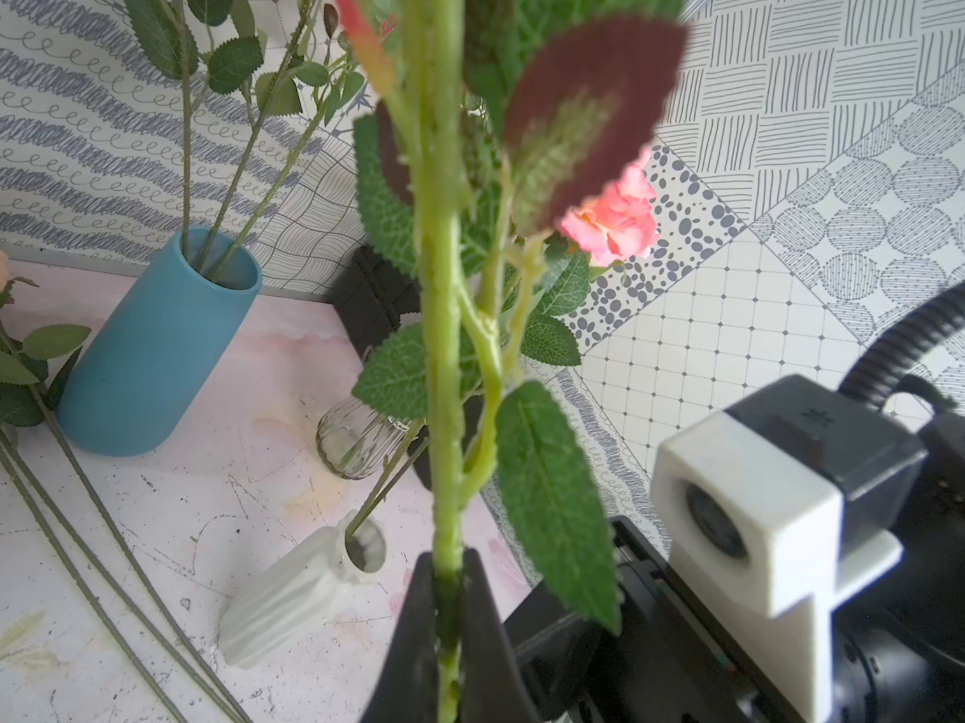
- If this photo were turned upside down, which would then appear lower in it: the blue vase near 148,361 or the white vase near 297,596?
- the blue vase
- Tearing strips off a print of this image starting at its bottom, which of the white vase near 297,596 or the blue vase near 148,361 is torn away first?
- the white vase
- In a Ken Burns effect going from the blue vase near 148,361 to the white vase near 297,596, does the view drift right or left?
- right
- Suppose a light puff of air blows the blue vase near 148,361 slightly toward the camera's left. Do the blue vase near 148,361 and the white vase near 297,596 end up closer together or further apart?
- further apart
